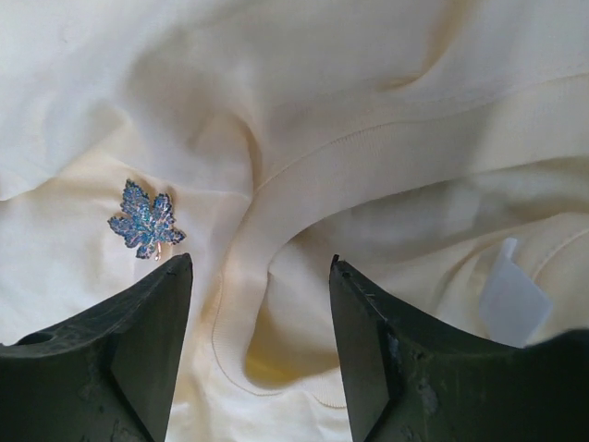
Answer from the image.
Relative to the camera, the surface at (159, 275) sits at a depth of 0.117 meters.
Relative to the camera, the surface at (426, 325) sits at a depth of 0.084 meters.
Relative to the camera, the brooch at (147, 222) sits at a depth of 0.188 meters.
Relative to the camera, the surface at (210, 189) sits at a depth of 0.160 meters.
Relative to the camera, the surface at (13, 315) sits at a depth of 0.217 meters.
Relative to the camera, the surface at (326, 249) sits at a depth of 0.167 meters.
